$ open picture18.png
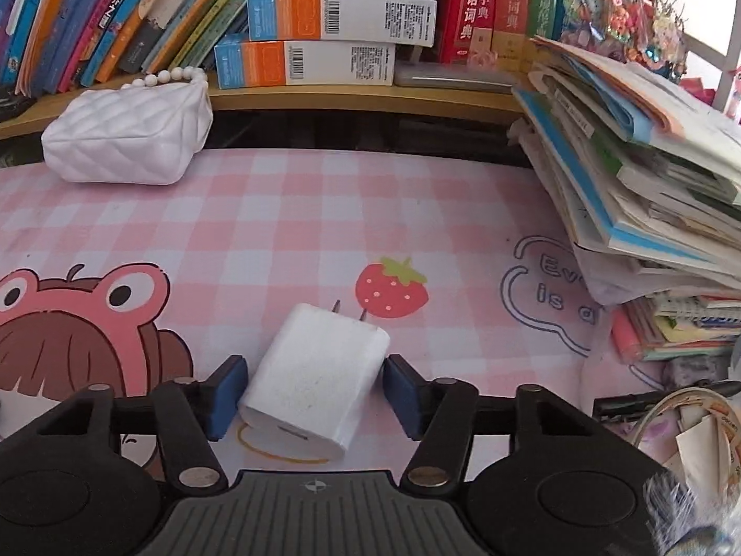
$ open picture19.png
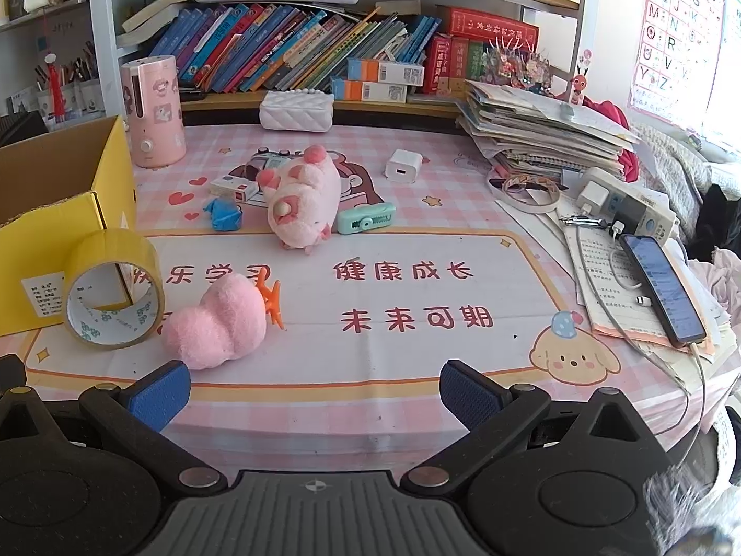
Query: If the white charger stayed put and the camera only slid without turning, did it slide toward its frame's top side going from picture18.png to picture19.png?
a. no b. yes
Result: a
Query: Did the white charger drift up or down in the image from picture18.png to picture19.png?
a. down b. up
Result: b
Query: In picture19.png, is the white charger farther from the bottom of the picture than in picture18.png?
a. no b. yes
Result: b
